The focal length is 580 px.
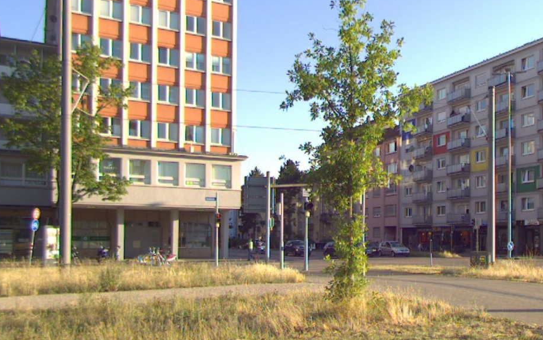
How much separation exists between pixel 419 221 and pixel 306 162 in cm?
6624

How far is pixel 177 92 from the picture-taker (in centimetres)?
4834

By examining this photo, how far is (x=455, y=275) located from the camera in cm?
1727

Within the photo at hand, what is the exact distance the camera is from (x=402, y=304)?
10174 mm

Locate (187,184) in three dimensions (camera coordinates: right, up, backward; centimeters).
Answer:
(-637, -118, -4751)

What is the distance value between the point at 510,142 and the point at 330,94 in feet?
180

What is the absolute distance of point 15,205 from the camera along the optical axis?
164 ft

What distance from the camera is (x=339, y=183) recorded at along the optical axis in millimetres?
10193

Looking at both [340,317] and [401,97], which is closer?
[340,317]

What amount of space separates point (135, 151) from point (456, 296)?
37.3 meters

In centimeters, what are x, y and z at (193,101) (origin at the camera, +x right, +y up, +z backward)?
(-600, 515, -4892)

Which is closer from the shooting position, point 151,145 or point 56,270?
point 56,270

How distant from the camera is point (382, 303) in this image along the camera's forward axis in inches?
381

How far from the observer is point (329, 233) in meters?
10.4

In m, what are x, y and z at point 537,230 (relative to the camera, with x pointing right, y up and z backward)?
(26.48, -5.66, -54.48)

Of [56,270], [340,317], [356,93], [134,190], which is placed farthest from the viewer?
[134,190]

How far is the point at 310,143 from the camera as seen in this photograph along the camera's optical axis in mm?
10348

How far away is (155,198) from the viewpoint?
46572 mm

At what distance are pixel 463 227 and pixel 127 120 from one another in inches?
1726

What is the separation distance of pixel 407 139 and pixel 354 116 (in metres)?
69.5

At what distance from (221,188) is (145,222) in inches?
338

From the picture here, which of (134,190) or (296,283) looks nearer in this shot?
(296,283)

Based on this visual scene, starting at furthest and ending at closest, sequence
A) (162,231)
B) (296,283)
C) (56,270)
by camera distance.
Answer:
(162,231) → (56,270) → (296,283)
